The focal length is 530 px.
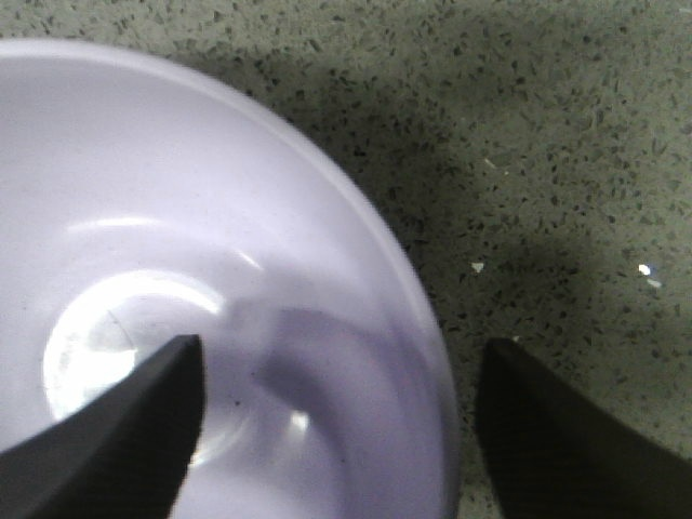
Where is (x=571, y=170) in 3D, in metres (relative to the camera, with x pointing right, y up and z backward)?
(0.065, 0.021, -0.155)

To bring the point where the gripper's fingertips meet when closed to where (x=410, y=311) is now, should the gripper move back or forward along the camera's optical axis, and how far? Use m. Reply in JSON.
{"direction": "back", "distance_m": 0.021}

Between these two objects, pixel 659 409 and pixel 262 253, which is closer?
pixel 262 253

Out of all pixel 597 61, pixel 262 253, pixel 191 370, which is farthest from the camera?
pixel 597 61

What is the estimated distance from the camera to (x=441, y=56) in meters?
0.154

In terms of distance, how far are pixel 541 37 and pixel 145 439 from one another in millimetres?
144

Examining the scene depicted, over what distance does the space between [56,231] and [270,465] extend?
0.080m

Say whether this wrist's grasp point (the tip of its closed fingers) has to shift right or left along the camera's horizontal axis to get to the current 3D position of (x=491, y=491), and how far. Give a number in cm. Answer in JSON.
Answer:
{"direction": "right", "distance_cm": 2.5}

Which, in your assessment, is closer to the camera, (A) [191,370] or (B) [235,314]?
(A) [191,370]

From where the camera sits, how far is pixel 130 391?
88 mm

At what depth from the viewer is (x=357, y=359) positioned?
12.4 centimetres

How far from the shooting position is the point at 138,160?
11.9 centimetres

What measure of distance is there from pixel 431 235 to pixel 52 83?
10.0cm

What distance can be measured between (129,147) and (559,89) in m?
0.117

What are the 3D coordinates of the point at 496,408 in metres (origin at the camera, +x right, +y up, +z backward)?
(0.025, -0.027, -0.089)

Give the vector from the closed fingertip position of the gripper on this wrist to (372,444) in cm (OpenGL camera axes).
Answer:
(0.6, -1.6, -0.1)

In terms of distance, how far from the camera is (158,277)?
0.141 metres

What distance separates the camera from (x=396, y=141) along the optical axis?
0.503ft

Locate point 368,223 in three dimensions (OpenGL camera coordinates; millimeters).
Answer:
(4, 4, -98)

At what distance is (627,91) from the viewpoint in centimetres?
15.5

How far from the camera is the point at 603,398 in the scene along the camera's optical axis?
0.511ft

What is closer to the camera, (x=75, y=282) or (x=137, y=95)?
(x=137, y=95)

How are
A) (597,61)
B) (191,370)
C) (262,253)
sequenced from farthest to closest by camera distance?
(597,61), (262,253), (191,370)

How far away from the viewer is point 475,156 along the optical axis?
0.506 ft

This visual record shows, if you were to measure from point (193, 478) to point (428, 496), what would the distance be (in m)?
0.068

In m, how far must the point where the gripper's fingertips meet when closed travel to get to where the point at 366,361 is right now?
0.006

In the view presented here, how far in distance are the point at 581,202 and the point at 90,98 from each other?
129 millimetres
